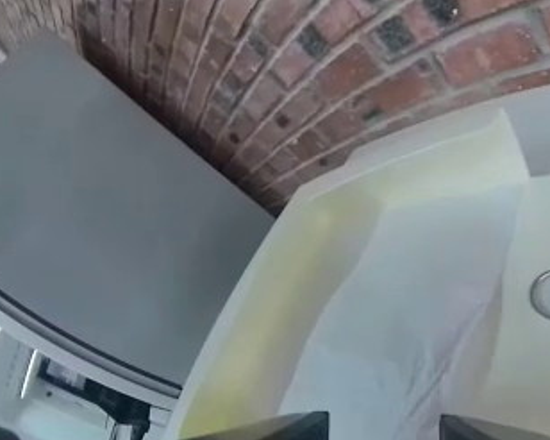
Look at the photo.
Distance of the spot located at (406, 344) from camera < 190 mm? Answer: Yes
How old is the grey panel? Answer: Can't tell from the photo.
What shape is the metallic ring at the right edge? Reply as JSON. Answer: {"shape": "round"}
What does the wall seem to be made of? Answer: Red brick and mortar.
